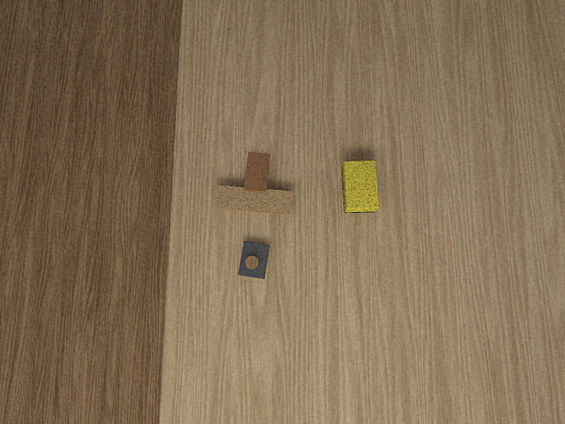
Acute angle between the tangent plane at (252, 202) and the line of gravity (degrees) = 90
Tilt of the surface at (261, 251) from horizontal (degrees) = 0
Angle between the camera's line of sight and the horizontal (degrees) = 78
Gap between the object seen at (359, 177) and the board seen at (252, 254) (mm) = 152
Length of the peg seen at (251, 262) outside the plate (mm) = 9
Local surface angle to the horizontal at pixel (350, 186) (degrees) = 2
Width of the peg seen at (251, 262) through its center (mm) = 24
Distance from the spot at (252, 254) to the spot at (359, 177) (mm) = 238
